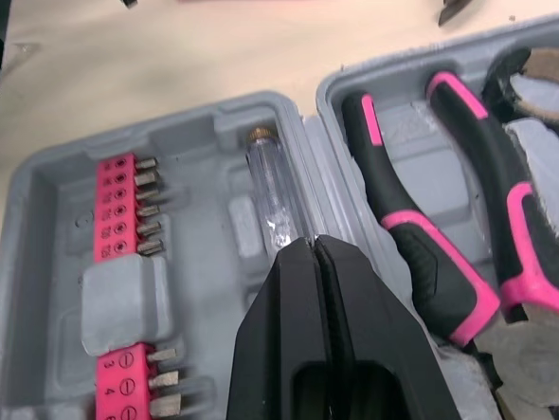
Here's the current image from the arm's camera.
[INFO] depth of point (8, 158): 18.2 cm
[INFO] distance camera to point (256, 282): 12.4 cm
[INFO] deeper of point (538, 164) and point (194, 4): point (194, 4)
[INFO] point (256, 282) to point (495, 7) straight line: 18.5 cm
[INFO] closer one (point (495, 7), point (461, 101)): point (461, 101)
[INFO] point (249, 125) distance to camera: 15.1 cm
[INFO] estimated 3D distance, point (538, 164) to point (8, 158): 23.1 cm
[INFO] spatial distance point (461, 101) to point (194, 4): 16.8 cm
